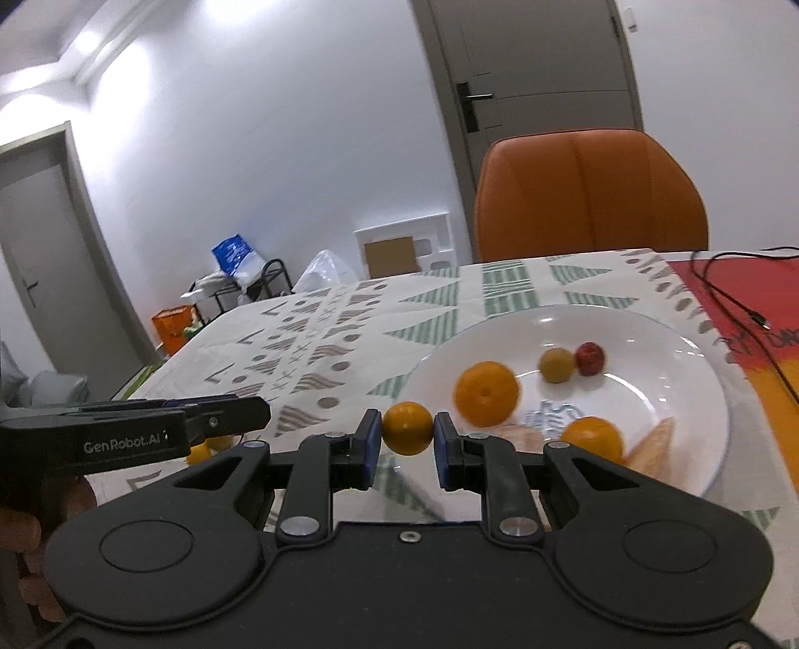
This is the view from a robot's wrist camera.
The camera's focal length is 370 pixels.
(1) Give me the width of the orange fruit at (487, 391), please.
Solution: about 0.04m
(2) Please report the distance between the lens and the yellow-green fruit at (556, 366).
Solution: about 0.25m
